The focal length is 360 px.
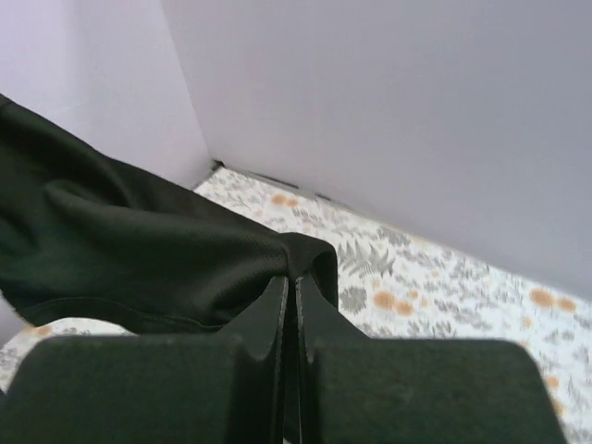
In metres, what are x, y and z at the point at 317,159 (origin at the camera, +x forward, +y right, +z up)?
(0.879, 0.052, 0.161)

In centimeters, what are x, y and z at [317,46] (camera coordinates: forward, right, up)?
(68.5, 4.0, 34.0)

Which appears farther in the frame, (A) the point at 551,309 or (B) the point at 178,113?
(B) the point at 178,113

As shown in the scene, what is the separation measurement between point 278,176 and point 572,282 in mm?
702

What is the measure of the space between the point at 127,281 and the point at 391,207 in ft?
2.345

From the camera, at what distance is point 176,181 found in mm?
1026

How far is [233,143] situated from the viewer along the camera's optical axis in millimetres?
1024

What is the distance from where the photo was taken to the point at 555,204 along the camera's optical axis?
0.612 meters

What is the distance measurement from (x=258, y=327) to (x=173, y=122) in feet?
3.183

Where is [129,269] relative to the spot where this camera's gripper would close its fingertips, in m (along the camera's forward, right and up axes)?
(0.045, -0.088, -0.004)

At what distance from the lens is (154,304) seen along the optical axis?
0.610 ft

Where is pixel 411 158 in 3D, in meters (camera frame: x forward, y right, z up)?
(0.723, 0.229, 0.135)

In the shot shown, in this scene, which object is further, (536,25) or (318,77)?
(318,77)

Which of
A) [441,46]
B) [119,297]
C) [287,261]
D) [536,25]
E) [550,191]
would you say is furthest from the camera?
[550,191]

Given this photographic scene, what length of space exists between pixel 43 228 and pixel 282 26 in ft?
2.068

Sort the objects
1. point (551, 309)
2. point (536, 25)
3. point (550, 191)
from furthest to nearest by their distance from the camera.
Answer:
point (551, 309) → point (550, 191) → point (536, 25)

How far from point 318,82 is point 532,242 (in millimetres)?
519

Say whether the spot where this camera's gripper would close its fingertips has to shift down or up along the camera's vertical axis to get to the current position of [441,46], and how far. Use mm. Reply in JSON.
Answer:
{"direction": "up", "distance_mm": 299}

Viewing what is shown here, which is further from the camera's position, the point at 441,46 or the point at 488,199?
the point at 488,199

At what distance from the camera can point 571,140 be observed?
0.540 m

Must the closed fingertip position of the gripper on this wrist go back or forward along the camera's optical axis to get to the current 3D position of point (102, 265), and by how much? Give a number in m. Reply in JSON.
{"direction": "forward", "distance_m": 0.052}

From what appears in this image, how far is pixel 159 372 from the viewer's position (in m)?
0.032

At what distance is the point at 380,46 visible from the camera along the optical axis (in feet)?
2.025

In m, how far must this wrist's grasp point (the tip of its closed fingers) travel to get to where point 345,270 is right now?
0.632

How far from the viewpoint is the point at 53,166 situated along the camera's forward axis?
23.2 centimetres

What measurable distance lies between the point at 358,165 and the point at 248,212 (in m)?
0.301

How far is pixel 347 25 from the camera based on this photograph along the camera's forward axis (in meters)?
0.625
